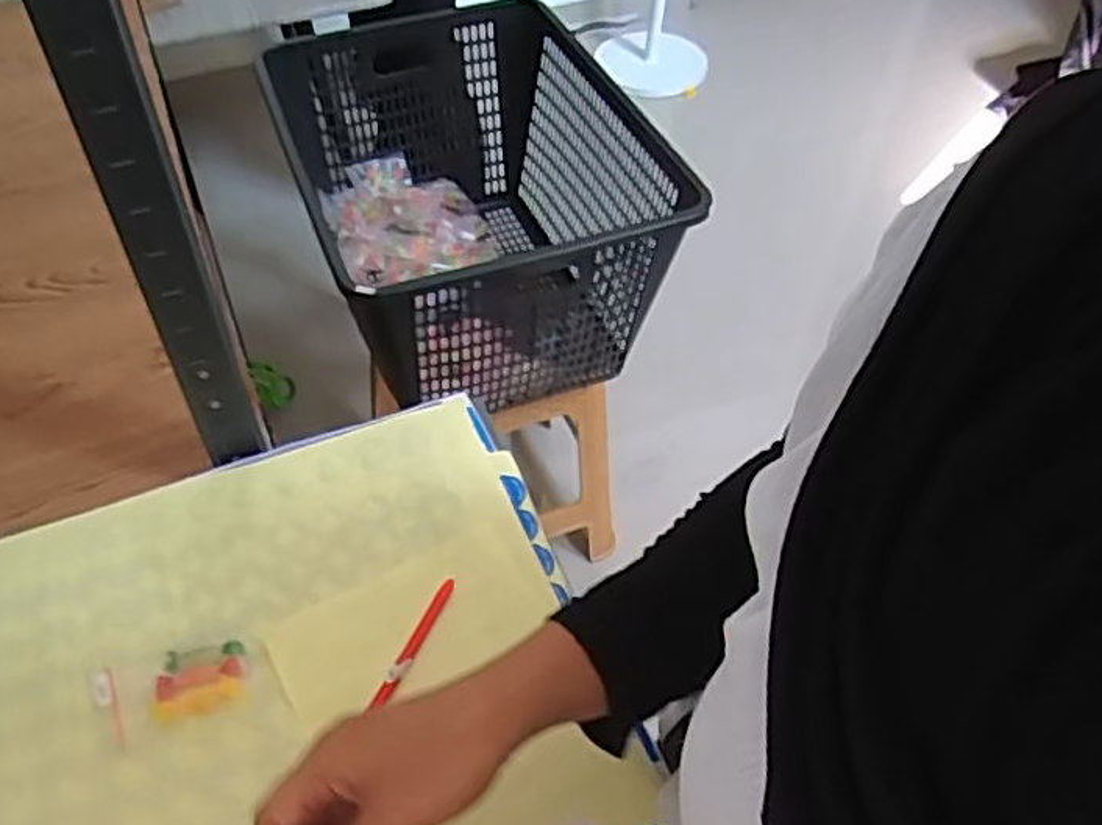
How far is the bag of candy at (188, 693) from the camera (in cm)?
52.1
